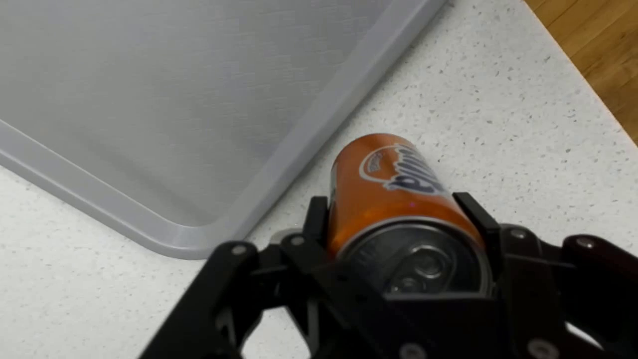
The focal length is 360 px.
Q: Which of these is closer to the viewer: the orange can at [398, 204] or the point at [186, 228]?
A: The orange can at [398, 204]
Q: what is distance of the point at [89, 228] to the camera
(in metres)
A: 0.290 m
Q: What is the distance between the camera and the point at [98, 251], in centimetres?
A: 30.0 cm
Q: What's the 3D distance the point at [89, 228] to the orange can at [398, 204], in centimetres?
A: 26.9 cm
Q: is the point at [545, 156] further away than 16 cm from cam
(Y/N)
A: Y
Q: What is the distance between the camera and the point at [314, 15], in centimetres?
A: 21.0 cm
